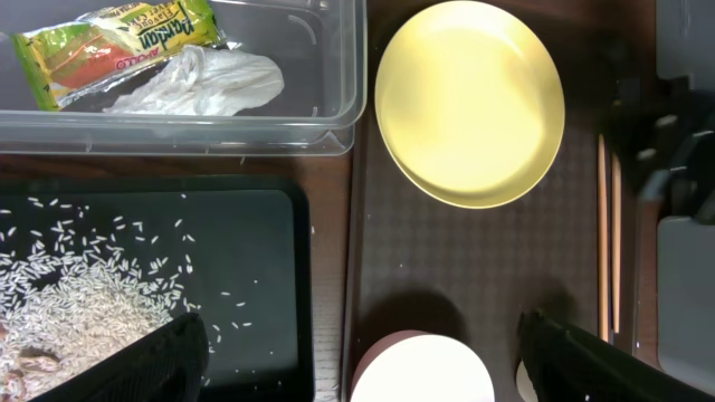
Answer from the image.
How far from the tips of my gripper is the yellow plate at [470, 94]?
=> The fingertips are 298 millimetres from the yellow plate at [470, 94].
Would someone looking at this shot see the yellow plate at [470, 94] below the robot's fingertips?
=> No.
